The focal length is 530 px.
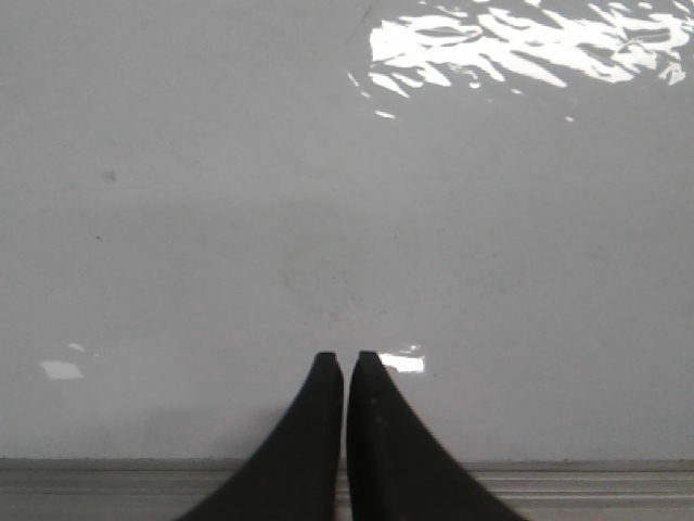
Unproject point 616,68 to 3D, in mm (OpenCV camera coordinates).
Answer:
(79, -50, 159)

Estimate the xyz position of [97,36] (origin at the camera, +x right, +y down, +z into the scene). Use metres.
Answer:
(-0.075, -0.061, 0.162)

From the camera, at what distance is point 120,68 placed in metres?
0.161

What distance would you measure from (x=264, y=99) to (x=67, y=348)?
91 millimetres

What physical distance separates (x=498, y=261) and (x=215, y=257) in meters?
0.081

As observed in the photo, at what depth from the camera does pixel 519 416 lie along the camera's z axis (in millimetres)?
149

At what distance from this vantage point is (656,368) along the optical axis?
14.9cm

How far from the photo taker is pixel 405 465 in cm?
7.3

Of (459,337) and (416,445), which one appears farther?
(459,337)

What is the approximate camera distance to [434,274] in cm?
15.3

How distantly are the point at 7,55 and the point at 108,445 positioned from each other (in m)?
0.118

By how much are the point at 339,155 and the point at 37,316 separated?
9.7 centimetres

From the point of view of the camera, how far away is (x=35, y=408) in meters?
0.151

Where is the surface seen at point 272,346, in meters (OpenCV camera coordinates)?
(-0.021, 0.031, 0.152)

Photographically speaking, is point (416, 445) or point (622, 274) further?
point (622, 274)

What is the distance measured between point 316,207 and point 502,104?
63mm

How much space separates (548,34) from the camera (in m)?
0.161

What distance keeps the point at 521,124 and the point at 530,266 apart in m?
0.042

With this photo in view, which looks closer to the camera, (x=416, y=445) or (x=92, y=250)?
(x=416, y=445)

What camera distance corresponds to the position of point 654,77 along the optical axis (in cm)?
15.8

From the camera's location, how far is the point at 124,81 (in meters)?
0.160
